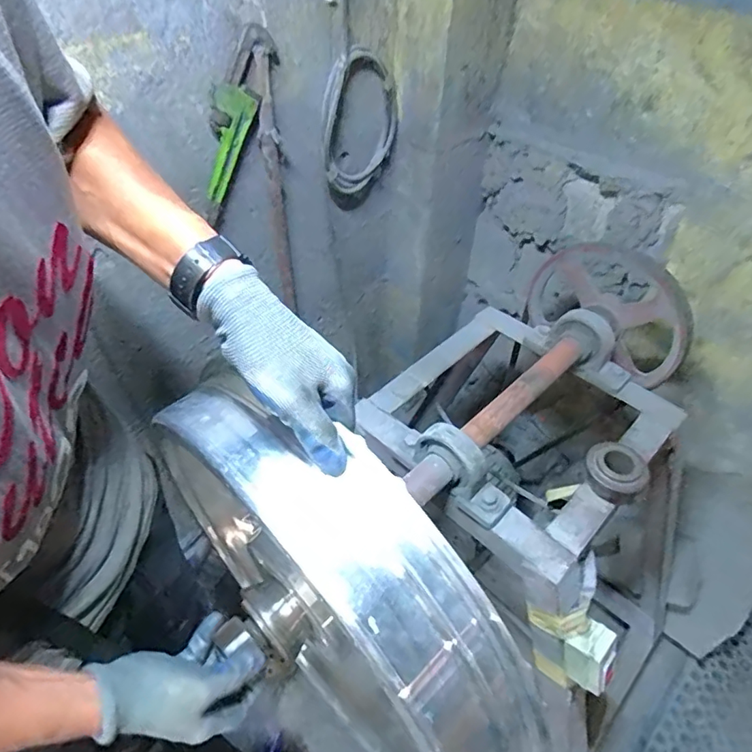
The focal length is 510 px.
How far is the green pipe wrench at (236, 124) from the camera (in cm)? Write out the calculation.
Edge pixels: (271, 36), (207, 195)
Physical size across the view ~ 24.3 cm
Size in pixels = sqrt((271 - 207)**2 + (195 - 36)**2) = 171 px
Distance = focal length * physical size / size in pixels = 510 * 24.3 / 171 = 72.5 cm
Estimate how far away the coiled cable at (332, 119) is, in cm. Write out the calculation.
Edge pixels: (357, 46), (357, 199)
Physical size across the view ~ 26.2 cm
Size in pixels = 199 - 46 = 153 px
Distance = focal length * physical size / size in pixels = 510 * 26.2 / 153 = 87.3 cm
